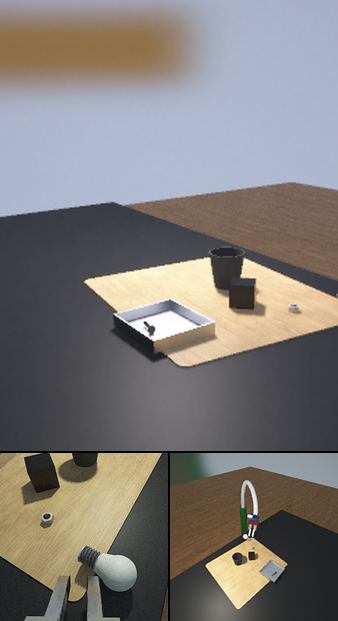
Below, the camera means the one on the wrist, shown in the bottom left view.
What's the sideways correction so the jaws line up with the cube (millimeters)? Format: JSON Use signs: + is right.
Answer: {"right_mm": -72}
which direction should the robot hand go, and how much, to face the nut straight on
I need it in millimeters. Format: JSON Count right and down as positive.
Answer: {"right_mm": -63, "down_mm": -62}
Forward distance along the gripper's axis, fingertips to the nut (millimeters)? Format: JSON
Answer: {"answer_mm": 105}
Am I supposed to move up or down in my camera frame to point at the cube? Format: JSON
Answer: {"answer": "up"}
